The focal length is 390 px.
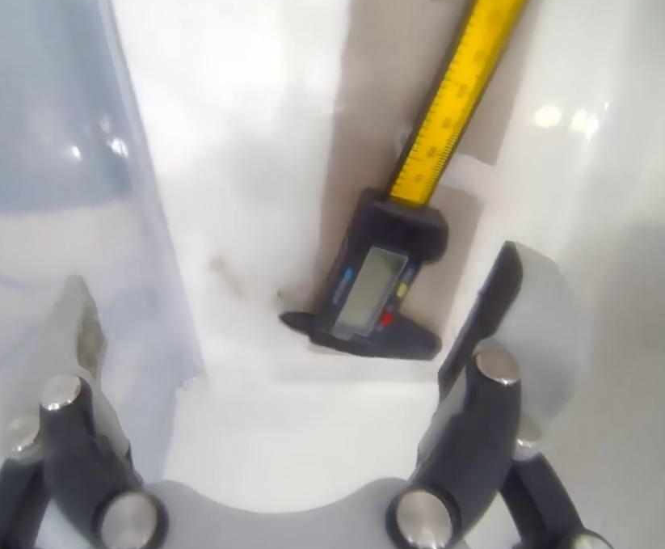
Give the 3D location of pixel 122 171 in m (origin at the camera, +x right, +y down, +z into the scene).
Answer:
(-0.081, -0.039, 0.139)

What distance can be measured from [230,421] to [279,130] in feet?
0.55

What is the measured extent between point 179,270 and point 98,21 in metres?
0.10

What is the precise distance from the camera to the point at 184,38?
0.12 m

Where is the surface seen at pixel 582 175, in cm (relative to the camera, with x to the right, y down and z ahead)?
(8.9, -3.5, 14.5)

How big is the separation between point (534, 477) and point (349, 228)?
0.09 meters

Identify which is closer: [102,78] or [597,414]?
[102,78]

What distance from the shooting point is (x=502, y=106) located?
131mm

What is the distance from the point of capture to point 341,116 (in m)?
0.13

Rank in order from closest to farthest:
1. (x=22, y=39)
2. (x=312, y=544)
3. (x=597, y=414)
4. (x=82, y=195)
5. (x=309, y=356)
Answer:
(x=312, y=544), (x=22, y=39), (x=82, y=195), (x=309, y=356), (x=597, y=414)

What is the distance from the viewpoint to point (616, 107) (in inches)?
5.19

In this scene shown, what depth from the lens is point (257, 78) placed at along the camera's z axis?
12.4 cm

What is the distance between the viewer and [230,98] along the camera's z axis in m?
0.13

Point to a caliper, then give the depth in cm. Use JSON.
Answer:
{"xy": [374, 289], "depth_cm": 15.3}

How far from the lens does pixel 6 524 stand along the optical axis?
0.06 meters

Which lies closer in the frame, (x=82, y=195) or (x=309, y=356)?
(x=82, y=195)

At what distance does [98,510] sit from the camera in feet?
0.19

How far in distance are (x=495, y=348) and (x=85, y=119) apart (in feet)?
0.49

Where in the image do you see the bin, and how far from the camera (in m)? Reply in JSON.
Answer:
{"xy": [587, 90], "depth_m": 0.129}
